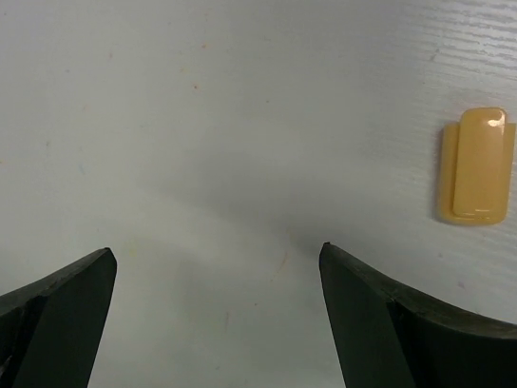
Query: So how far away from us is the loose cap in this picture (mm)?
Result: 143 mm
Query: I need the length of the loose cap. Report lengths in mm.
Result: 46 mm
